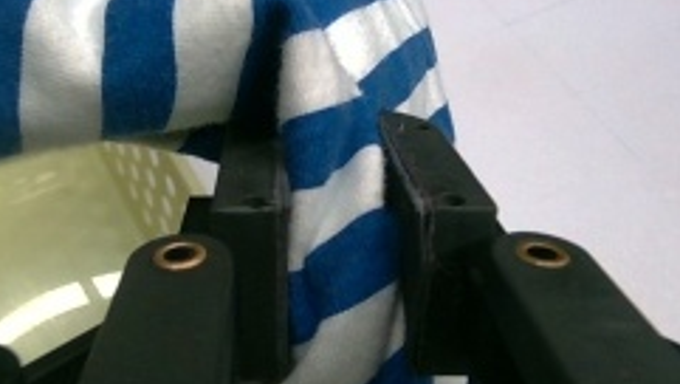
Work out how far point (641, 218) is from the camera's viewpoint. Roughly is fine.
I'd estimate 15 inches.
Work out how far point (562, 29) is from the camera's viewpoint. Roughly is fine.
I'd estimate 19 inches.
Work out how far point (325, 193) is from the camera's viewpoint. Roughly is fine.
I'd estimate 4 inches.
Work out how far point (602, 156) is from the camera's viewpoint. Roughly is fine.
I'd estimate 16 inches.
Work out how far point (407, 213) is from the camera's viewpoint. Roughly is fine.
I'd estimate 4 inches.
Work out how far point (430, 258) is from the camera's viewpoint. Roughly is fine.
I'd estimate 3 inches.
